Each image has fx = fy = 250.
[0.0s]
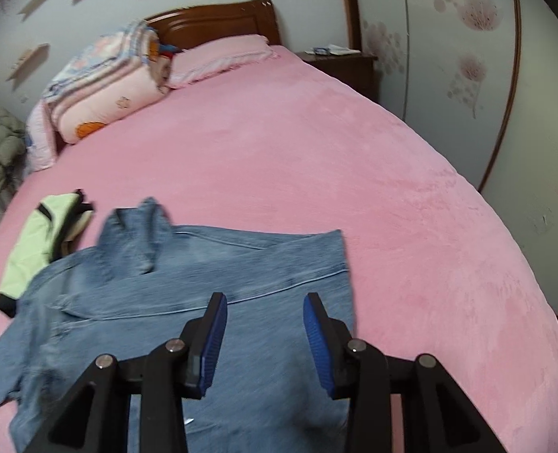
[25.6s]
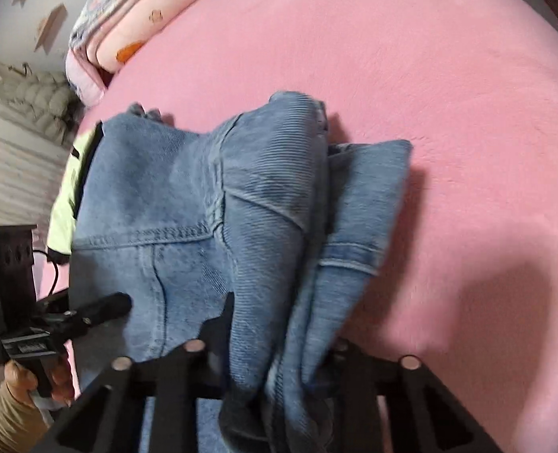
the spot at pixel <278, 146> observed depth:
3.4 inches
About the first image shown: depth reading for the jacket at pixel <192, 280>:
11.2 inches
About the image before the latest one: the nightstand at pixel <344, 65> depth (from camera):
48.6 inches
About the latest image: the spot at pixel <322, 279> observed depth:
3.3 inches
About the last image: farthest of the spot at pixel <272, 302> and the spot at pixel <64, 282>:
The spot at pixel <64, 282>
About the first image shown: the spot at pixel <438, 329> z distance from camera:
7.8 inches
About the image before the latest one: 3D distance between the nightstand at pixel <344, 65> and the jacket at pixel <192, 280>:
59.6 inches
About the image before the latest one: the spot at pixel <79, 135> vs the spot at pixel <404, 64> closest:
The spot at pixel <79, 135>
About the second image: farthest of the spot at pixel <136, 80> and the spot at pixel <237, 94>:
The spot at pixel <136, 80>
